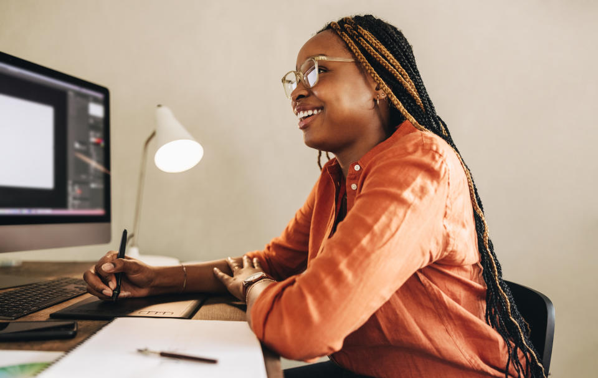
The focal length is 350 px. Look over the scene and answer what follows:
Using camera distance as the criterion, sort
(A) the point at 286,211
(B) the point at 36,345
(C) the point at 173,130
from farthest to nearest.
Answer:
(A) the point at 286,211, (C) the point at 173,130, (B) the point at 36,345

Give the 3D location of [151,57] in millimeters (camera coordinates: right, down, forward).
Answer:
(-663, -588, 1557)

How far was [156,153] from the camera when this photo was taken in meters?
1.23

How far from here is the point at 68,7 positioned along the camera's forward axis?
61.9 inches

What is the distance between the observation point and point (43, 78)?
98 cm

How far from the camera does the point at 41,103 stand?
979 mm

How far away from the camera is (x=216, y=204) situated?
1554 millimetres

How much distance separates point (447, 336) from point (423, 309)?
69mm

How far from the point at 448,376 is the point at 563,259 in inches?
40.6

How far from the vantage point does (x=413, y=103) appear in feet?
2.85

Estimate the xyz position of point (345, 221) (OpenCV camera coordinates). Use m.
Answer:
(0.08, 0.06, 0.63)

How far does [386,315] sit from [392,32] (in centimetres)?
70

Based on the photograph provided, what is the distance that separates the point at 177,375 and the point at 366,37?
82 cm

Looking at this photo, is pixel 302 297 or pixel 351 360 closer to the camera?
pixel 302 297

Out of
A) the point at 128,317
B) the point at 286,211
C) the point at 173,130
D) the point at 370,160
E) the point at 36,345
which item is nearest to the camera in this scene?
the point at 36,345

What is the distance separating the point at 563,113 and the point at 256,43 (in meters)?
1.31

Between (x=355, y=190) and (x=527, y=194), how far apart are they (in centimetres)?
97

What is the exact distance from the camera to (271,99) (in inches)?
60.4

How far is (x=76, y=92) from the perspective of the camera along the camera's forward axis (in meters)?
1.08

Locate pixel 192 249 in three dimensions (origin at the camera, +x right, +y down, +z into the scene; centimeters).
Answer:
(-47, 27, 155)

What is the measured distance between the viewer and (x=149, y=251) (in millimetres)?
1558

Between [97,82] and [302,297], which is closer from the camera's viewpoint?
[302,297]
